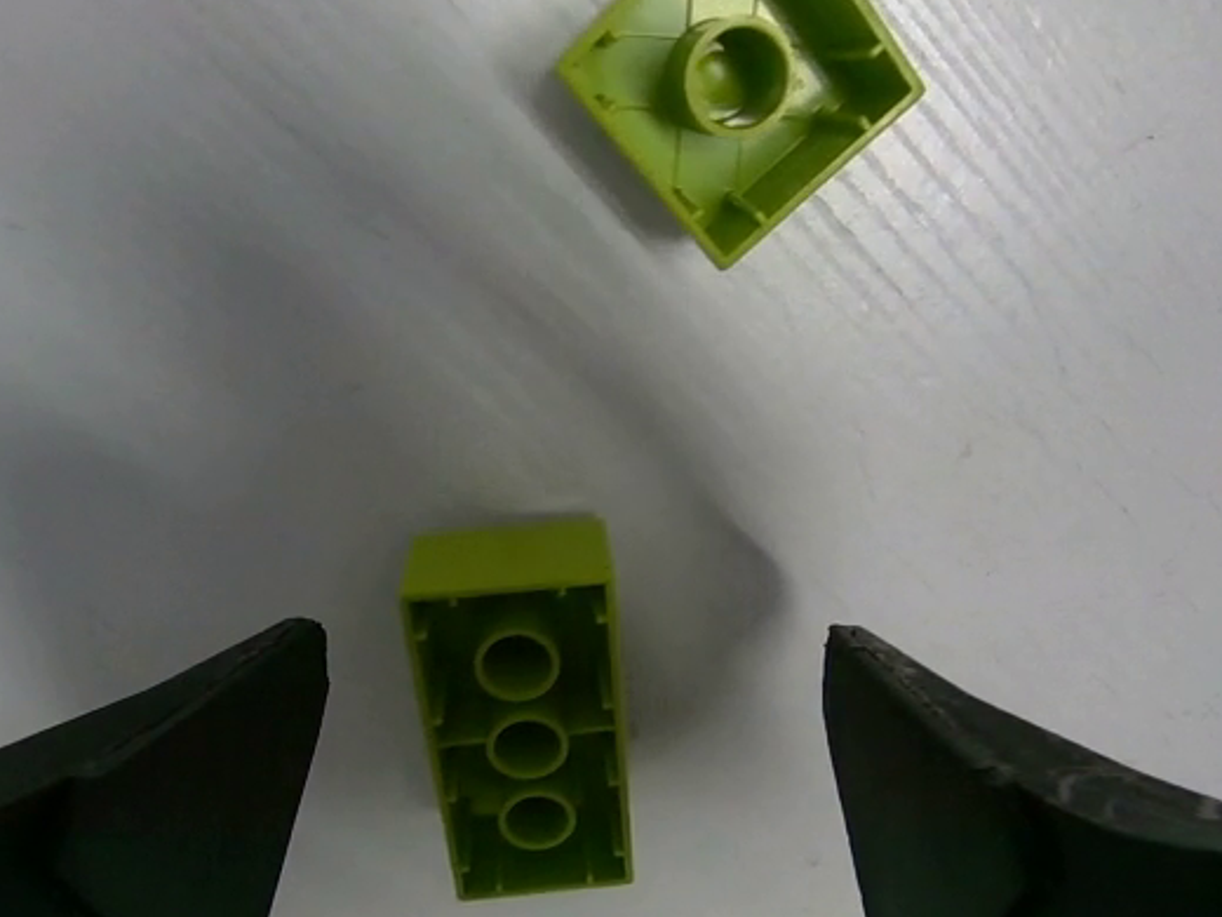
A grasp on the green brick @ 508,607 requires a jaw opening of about 3.1 cm.
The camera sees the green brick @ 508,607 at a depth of 14.3 cm.
